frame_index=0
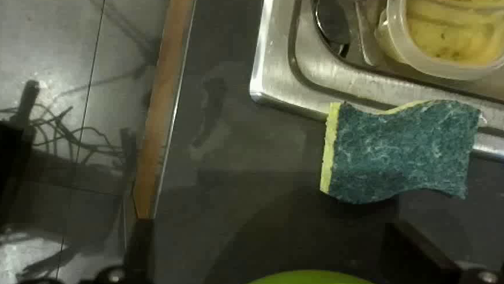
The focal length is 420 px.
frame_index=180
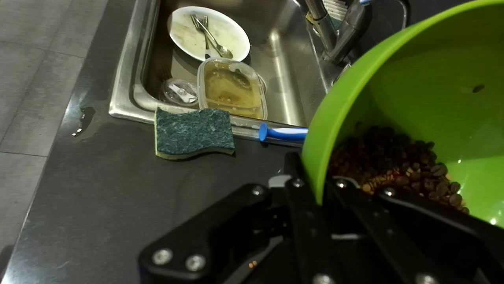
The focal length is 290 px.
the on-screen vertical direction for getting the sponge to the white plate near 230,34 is up
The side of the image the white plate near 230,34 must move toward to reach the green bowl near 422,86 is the right.
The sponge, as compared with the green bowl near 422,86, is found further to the left in the image.
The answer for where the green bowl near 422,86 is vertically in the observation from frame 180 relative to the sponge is up.
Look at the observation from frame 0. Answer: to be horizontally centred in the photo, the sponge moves left.
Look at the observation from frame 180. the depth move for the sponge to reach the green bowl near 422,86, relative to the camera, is closer
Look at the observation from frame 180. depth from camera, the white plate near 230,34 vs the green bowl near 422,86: farther
